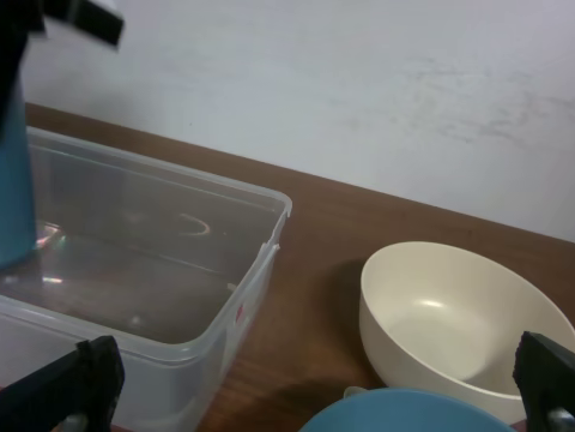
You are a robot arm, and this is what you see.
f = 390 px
[request] What's the z-distance of the spot at (200, 279) from the camera?
[reply] 14.8 in
[request] What's the camera depth reading for the spot at (566, 84)?
[reply] 18.9 in
[request] Can you estimate how far the spot at (200, 279) is from the spot at (400, 159)?
[reply] 14.3 in
[request] For this image, determine the depth of the spot at (462, 270).
[reply] 14.3 in
[request] For this photo, is the spot at (400, 159) or the spot at (187, 358) closer to the camera?
[reply] the spot at (187, 358)
[request] what is distance of the spot at (470, 63) to the camera
[reply] 19.8 in
[request] Is the gap between the camera and the spot at (507, 354) smaller than 27 in? (Y/N)
[reply] Y
